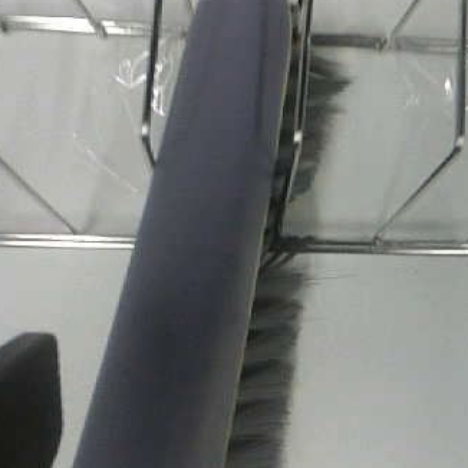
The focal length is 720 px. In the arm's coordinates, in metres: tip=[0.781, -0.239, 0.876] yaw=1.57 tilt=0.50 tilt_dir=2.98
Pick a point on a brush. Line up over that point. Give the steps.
Brush: at (193, 293)
Going straight down, the gripper lands at: (272, 331)
Gap right in the image ≈ -0.024 m
Gap up in the image ≈ 0.015 m
Image right, in the arm's axes = (cos(yaw), sin(yaw)) = (cos(1.57), sin(1.57)) = (0.001, 1.000)
Image up, in the arm's axes = (-sin(yaw), cos(yaw)) = (-1.000, 0.001)
Move = gap right · image right + gap up · image up = -0.024 · (0.001, 1.000) + 0.015 · (-1.000, 0.001) = (-0.015, -0.024) m
Goal = tip + move = (0.781, -0.239) + (-0.015, -0.024) = (0.766, -0.263) m
Distance to move = √((-0.015)² + (-0.024)²) = 0.028 m
Lined up already (within 0.02 m)? 0.028 ≥ 0.02, so no
